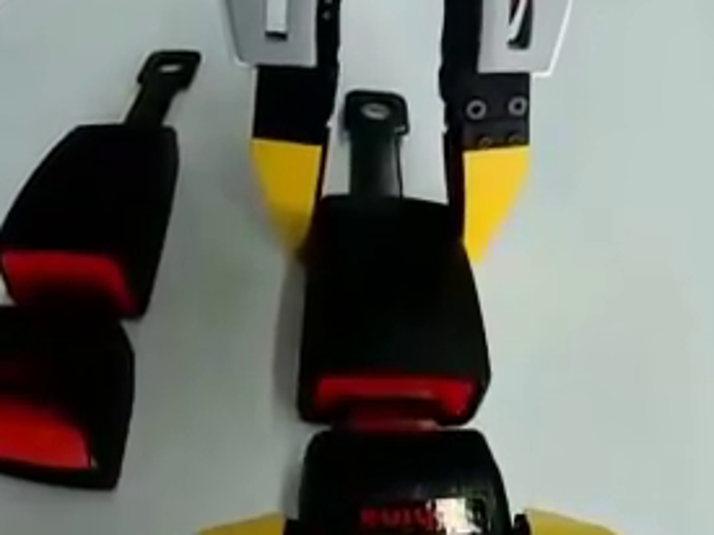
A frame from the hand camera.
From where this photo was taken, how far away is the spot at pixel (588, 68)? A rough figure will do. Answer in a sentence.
It's 309 mm away.

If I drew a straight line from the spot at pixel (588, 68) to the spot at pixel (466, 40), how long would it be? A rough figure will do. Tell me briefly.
About 204 mm.

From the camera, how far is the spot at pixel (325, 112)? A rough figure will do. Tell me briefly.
155 mm from the camera.

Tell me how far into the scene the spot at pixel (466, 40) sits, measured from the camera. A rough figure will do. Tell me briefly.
Estimated at 149 mm.

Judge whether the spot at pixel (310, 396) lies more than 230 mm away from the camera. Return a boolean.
False

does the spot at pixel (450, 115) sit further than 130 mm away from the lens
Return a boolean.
True

